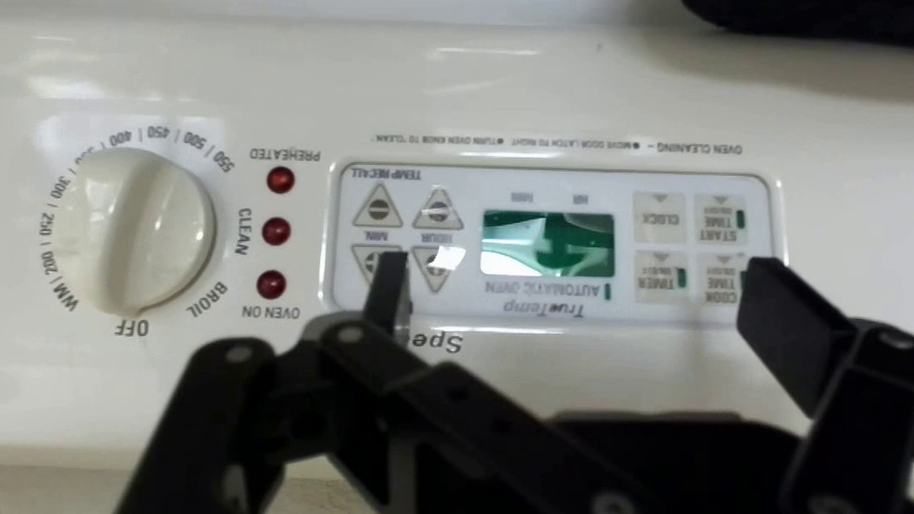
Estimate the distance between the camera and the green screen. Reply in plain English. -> Looks like 8.1 inches.
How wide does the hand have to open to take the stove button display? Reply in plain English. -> 2.1 inches wide.
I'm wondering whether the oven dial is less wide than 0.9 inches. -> nope
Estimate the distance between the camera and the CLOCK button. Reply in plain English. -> Depth: 8.1 inches.
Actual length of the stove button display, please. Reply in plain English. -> Best guess, 5.9 inches.
